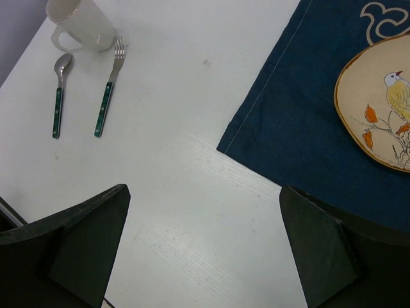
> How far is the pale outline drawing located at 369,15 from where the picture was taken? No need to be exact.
397 mm.
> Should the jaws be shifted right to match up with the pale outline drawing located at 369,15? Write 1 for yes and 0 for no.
1
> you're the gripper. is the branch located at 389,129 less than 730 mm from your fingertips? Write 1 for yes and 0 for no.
1
